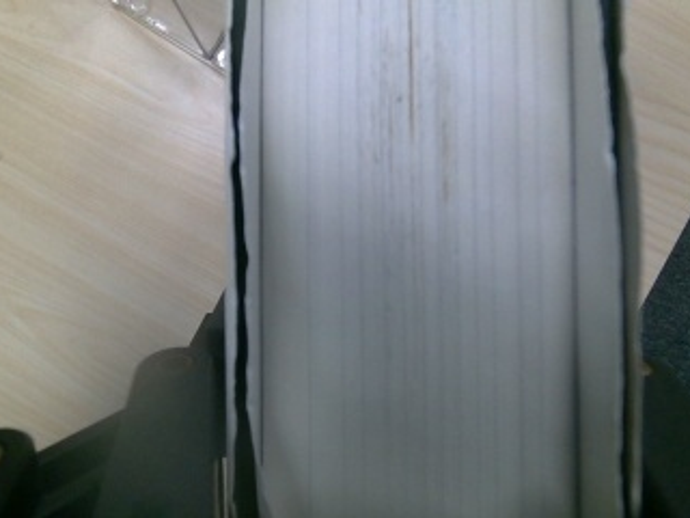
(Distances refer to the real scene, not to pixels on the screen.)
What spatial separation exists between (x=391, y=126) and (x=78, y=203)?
0.28m

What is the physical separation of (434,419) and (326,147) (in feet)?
0.13

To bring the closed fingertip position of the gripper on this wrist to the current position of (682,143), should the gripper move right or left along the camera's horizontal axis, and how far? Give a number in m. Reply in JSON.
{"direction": "right", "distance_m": 0.200}

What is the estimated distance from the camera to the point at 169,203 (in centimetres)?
28.8

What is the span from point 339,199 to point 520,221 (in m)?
0.02

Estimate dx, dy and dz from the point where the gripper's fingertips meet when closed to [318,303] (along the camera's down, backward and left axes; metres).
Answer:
(0.000, 0.049, 0.009)

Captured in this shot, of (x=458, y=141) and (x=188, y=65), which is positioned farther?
(x=188, y=65)

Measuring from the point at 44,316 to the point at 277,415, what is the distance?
287 millimetres

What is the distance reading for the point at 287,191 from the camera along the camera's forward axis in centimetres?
6.4

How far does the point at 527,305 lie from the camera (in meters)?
0.06

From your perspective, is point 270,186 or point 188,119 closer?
point 270,186

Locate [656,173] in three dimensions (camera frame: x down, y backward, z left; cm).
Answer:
(-5.2, -28.9, -18.9)

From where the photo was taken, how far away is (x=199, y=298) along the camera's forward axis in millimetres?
287

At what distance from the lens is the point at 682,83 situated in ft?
0.95

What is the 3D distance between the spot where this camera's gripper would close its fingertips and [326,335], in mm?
49

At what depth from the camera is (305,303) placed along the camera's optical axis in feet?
0.21

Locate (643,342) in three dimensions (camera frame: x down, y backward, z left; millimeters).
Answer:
(169, -970, -608)

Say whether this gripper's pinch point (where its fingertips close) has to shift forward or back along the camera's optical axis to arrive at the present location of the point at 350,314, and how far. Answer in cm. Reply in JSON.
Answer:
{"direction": "back", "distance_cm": 4.9}

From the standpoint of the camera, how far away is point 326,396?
64 millimetres

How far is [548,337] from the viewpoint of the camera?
2.43 inches

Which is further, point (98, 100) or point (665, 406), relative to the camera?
point (98, 100)

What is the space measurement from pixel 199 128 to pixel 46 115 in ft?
0.32

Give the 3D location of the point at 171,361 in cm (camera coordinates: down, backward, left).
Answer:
(1.7, -7.6, 2.8)

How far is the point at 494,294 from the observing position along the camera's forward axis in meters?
0.06
